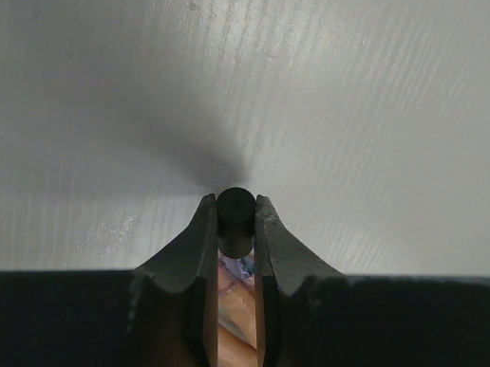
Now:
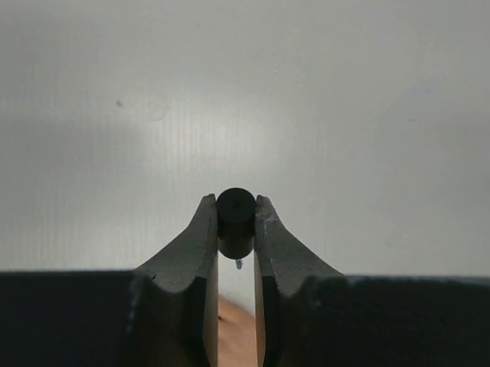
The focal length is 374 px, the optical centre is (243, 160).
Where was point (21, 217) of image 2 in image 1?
[47, 110]
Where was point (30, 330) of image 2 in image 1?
on the gripper
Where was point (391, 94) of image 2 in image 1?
out of view
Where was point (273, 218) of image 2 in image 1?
on the gripper
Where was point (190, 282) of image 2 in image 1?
on the gripper
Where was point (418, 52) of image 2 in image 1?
out of view
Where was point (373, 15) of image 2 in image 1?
out of view
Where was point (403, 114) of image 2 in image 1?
out of view
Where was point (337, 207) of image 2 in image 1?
out of view
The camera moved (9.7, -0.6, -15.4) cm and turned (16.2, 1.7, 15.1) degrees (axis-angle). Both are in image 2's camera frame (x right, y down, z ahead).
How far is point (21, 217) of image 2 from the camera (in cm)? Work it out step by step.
Same point in image 1: (47, 110)
Lens distortion: small
Corrected for the turn = (47, 110) rotated by (-16.2, -1.7, -15.1) degrees = (36, 272)
Shift in y = 272 - 217 = 55 px
Pixels from centre = 272 - 160 = 112 px
Depth = (focal length * move down - pixels from centre * move ahead) / shift = (374 * (-0.6) - 112 * (-15.4)) / 55 = (-224.4 - (-1724.8)) / 55 = 1500.4 / 55 = 27.3 cm
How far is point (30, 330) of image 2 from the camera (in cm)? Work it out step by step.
Same point in image 1: it moves with the camera, so can't triangulate
Depth: about 3.1 cm
